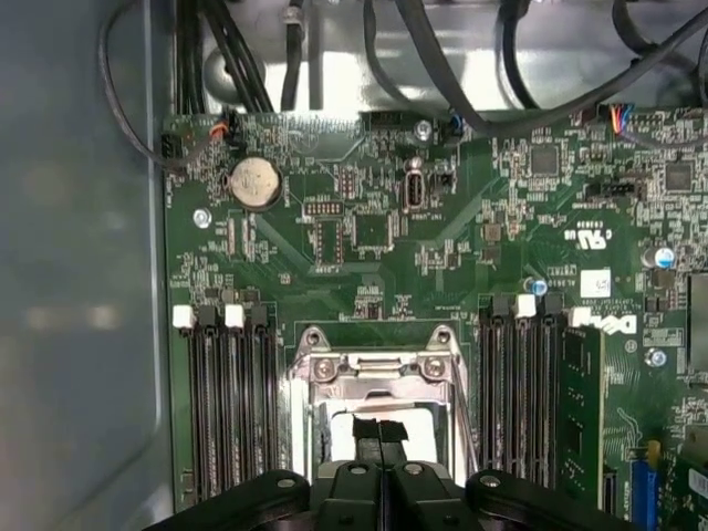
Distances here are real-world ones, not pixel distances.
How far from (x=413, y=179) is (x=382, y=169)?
0.059 ft

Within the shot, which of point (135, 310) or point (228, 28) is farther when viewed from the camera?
point (228, 28)

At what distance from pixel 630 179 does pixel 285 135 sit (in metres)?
0.151

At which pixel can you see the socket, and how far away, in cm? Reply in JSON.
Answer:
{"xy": [376, 366], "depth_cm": 18.6}

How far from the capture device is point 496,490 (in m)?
0.104

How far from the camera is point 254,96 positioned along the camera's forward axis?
7.77 inches

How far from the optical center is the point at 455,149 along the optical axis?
0.189 m

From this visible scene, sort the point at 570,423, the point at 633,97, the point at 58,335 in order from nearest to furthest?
the point at 58,335
the point at 570,423
the point at 633,97

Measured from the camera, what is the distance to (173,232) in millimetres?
189

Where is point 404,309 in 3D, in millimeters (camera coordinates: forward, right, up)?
(191, 23, -16)

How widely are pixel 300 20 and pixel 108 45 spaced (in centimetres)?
8.5

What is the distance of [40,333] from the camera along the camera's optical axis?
0.382 ft

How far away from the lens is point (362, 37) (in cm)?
20.0

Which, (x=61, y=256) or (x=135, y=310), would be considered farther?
(x=135, y=310)

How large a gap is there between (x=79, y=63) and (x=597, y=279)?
8.33 inches

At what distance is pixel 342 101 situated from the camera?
20.1cm

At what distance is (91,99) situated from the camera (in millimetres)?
141

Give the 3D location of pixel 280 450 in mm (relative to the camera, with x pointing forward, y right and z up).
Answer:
(192, -31, -79)

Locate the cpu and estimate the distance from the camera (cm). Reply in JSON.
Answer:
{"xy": [426, 429], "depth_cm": 18.4}
